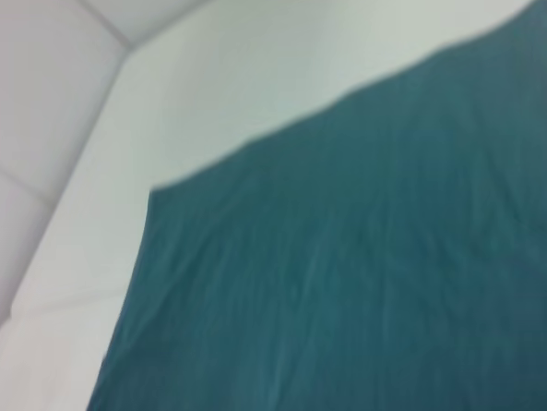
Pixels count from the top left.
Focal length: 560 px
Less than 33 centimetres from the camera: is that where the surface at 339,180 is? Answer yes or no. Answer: no
